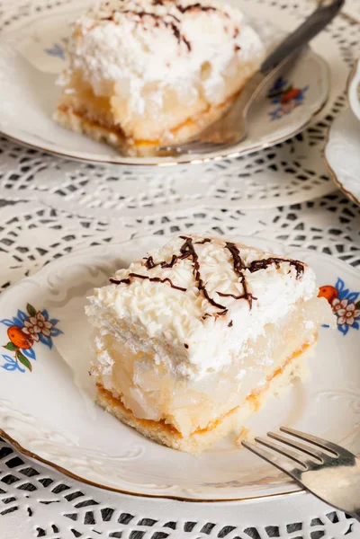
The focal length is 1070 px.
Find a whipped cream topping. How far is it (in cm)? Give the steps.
Position in the image: (201, 302)
Edge pixels: (89, 314), (314, 282)
Size in pixels = sqrt((314 - 89)**2 + (314 - 282)**2) = 227 px
Actual size ~ 7.7 cm
Depth = focal length * actual size / size in pixels = 1070 * 7.7 / 227 = 36.3 cm
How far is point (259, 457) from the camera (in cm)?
35.4
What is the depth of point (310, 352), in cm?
39.7
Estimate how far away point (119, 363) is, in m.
0.373
